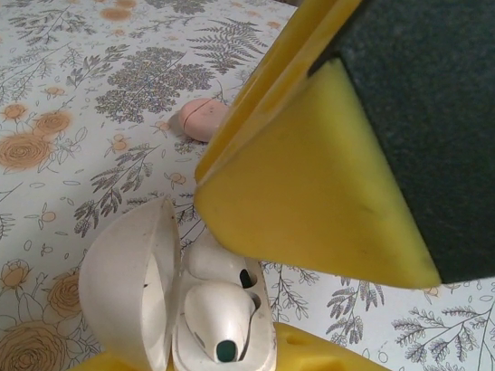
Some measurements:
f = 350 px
Prompt: For the white earbud near (219, 309), is its width over 3 centimetres? Yes or no?
Response: No

Prompt: Need the farther of the charging case and the small pink rounded puck from the camera.
Response: The small pink rounded puck

